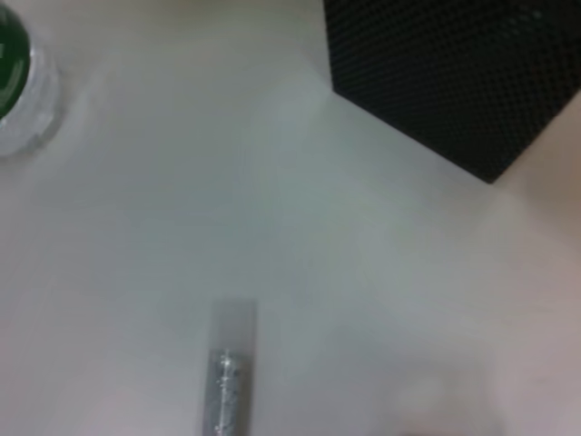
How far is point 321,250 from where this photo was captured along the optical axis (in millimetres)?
204

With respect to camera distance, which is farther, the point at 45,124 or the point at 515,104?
the point at 45,124

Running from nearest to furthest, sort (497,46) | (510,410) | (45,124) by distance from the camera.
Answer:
(497,46) < (510,410) < (45,124)

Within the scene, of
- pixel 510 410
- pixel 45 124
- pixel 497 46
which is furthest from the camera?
pixel 45 124

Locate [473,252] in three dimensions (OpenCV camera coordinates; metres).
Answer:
(0.063, 0.012, 0.198)

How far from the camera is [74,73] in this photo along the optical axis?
228 millimetres

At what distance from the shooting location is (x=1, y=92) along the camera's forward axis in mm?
186

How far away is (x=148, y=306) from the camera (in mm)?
206

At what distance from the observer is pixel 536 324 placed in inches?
7.52

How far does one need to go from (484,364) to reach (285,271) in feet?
0.250

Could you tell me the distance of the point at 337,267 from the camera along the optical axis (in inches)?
7.94

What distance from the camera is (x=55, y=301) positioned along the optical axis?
0.210 m

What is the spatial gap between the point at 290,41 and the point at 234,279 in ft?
0.320

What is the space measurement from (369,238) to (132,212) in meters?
0.092

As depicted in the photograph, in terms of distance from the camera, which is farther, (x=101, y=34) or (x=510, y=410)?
(x=101, y=34)

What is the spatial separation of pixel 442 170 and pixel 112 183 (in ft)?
0.417

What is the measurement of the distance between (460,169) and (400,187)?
2.3 cm

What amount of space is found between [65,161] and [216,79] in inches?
2.69

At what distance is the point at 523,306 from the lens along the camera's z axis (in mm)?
193

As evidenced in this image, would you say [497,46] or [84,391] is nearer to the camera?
[497,46]

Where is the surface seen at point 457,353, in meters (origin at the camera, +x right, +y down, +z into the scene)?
(0.056, 0.047, 0.192)

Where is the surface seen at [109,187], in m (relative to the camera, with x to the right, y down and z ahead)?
(-0.073, -0.012, 0.217)

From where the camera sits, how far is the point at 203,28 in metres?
0.227
